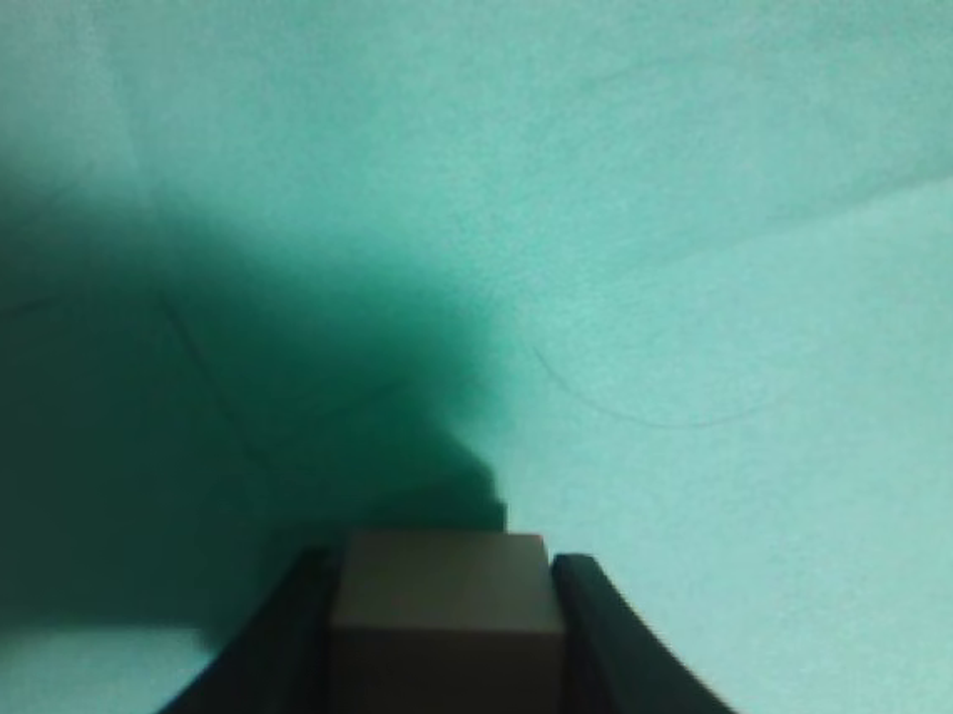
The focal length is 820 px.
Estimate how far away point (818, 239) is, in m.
0.138
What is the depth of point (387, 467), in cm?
13.1
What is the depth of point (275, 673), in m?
0.085
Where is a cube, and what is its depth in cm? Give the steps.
Position in the image: (447, 619)
Edge pixels: (330, 667), (562, 667)
Size in the image = 562 - 330 = 232 px
Physical size ~ 2.8 cm
Depth = focal length * physical size / size in the image = 820 * 2.8 / 232 = 9.9 cm
